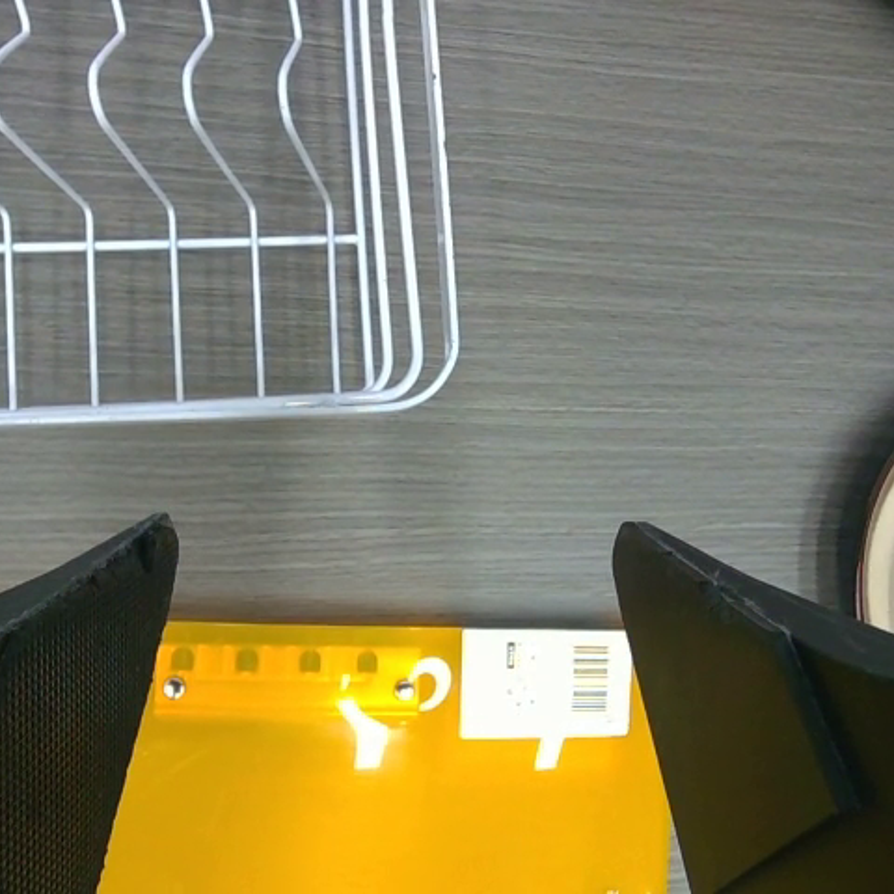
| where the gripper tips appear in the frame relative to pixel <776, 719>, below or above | above |
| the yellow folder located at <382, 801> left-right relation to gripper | left |
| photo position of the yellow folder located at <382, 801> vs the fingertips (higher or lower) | lower |
